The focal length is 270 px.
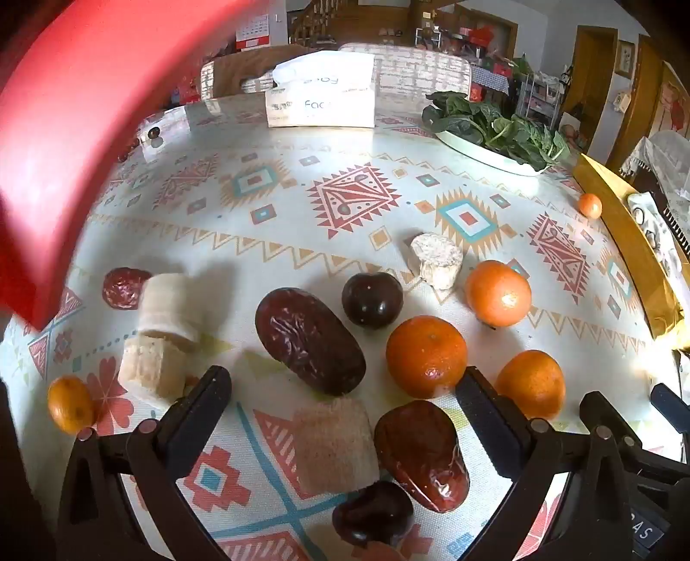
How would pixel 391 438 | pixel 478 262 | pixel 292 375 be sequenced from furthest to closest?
1. pixel 478 262
2. pixel 292 375
3. pixel 391 438

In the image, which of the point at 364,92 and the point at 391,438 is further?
the point at 364,92

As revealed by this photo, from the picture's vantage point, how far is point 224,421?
0.101 meters

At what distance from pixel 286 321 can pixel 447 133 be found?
0.284 metres

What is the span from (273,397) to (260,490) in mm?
44

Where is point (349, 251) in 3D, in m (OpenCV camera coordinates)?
(0.003, -0.024, 0.161)

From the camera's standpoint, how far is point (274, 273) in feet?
0.495

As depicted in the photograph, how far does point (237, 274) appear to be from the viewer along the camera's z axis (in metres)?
0.151

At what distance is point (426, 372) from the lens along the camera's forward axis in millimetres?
91

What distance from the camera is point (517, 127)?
20.7 centimetres

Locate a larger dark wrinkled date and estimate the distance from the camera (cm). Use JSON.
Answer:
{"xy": [308, 341], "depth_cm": 9.4}

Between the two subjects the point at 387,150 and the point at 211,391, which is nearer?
the point at 211,391

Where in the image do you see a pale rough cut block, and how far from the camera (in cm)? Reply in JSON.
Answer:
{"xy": [334, 443], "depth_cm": 7.5}

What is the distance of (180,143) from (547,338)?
0.494m

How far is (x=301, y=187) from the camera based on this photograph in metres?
0.205

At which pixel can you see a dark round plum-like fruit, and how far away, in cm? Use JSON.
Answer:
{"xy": [374, 514], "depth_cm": 6.4}

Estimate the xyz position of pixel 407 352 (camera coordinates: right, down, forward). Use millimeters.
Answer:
(24, 23, 95)

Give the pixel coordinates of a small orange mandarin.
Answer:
(68, 402)

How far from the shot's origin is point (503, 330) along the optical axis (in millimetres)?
128

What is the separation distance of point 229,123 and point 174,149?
0.329 ft

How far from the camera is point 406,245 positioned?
0.165 metres

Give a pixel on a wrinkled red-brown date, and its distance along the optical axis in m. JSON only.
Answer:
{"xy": [420, 455], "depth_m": 0.070}
